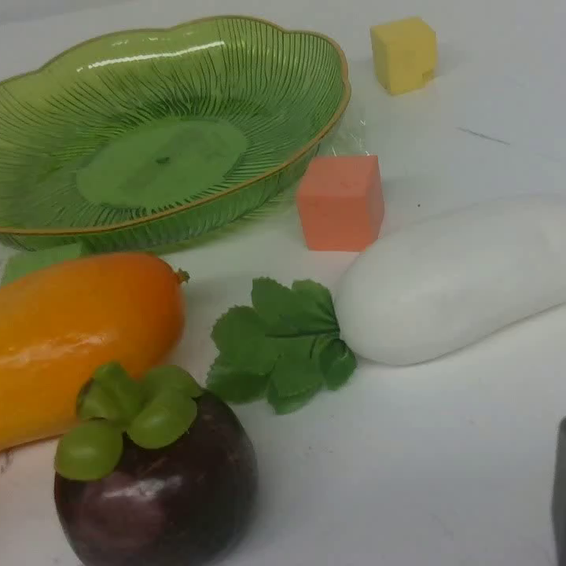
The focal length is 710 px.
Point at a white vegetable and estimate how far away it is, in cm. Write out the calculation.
Pixel: (475, 275)
Opposite edges: (448, 213), (496, 332)
Size in the image = √((496 − 448)² + (332 − 213)²) = 128 px
Real size ≈ 5.5 cm
Depth = focal length × real size / size in the image = 710 × 5.5 / 128 = 30.5 cm
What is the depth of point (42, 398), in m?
0.273
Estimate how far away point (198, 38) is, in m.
0.514
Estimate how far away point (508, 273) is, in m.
0.294
